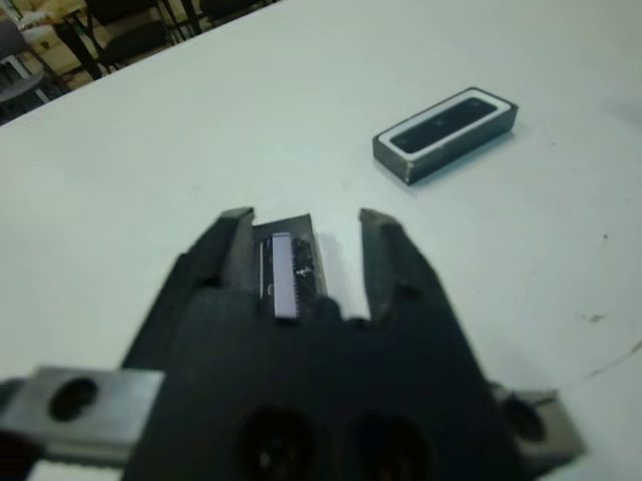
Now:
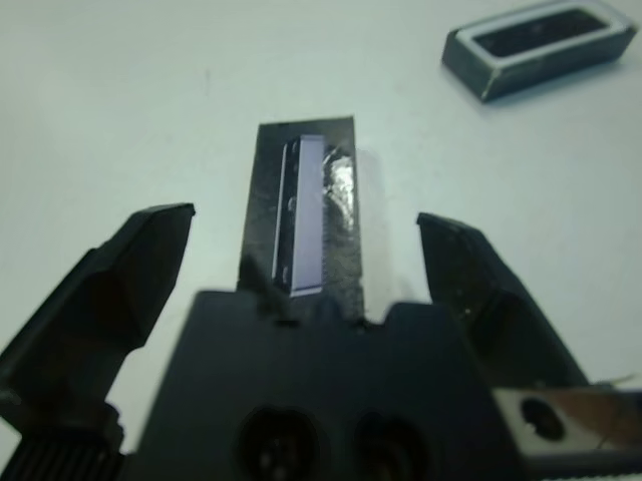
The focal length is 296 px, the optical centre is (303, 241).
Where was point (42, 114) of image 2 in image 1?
[60, 237]
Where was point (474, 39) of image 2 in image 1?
[392, 140]
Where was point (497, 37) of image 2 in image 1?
[409, 135]
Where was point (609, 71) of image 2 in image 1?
[506, 141]
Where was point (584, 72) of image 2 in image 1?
[485, 146]
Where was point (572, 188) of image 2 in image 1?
[486, 242]
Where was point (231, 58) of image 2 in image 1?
[213, 174]
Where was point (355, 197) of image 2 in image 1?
[318, 275]
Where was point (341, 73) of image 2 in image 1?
[299, 175]
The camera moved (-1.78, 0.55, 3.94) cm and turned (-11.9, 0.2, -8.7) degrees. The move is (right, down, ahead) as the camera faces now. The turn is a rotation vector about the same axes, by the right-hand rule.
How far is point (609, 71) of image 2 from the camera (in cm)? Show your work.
Match in image 1: (506, 141)
Lens distortion: too large to triangulate
Depth by eye ≈ 17.5 cm
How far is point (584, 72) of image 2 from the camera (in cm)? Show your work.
Match in image 1: (485, 146)
Lens distortion: too large to triangulate
Depth by eye ≈ 17.7 cm
